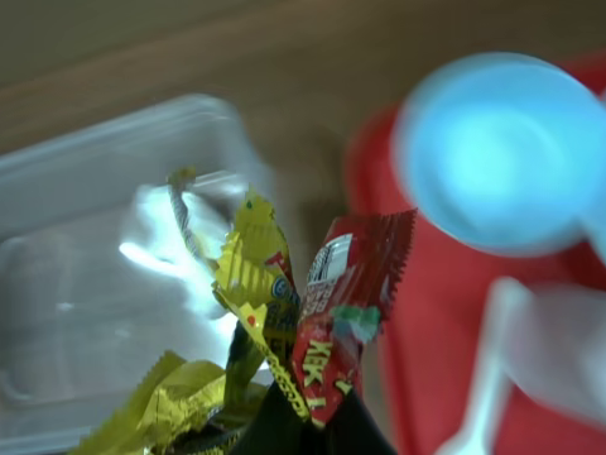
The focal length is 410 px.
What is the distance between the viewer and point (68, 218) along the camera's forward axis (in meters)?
0.359

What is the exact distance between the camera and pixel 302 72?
0.340 meters

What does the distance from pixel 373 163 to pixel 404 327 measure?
124 mm

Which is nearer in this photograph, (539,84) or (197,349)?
(539,84)

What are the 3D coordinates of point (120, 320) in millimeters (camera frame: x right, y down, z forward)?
(-156, 79, 354)

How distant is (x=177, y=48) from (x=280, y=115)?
126 millimetres

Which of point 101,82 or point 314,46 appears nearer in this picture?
point 314,46

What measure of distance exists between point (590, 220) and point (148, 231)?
326 millimetres

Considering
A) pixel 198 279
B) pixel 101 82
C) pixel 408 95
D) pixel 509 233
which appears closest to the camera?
pixel 509 233

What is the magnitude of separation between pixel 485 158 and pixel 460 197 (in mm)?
30

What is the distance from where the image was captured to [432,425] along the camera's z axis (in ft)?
0.905

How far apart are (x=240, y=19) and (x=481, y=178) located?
252 mm

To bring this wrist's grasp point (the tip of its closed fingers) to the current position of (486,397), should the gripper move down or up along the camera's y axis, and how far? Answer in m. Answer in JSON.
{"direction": "down", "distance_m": 0.079}

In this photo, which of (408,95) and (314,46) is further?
(314,46)

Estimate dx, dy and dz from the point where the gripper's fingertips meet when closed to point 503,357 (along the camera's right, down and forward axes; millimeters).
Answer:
(122, 47, 154)

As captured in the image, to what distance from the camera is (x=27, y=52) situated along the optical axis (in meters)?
0.387

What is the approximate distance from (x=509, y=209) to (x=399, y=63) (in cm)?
14.7

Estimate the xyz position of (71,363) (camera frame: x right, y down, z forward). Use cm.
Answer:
(-20.3, 11.9, 36.3)

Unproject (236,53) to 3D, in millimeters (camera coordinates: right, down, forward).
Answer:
(-58, -152, 360)

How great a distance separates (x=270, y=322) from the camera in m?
0.083

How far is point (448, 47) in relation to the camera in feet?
1.017

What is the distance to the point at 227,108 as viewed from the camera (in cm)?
35.5

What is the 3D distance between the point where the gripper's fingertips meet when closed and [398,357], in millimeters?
211

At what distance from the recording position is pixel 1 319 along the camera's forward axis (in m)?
0.390

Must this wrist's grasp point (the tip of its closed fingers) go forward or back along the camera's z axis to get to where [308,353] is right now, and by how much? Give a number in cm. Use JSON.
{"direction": "back", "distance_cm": 2.4}

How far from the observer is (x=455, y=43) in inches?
12.17

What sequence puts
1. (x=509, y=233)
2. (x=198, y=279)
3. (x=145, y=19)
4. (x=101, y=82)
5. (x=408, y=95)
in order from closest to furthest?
(x=509, y=233), (x=408, y=95), (x=198, y=279), (x=145, y=19), (x=101, y=82)
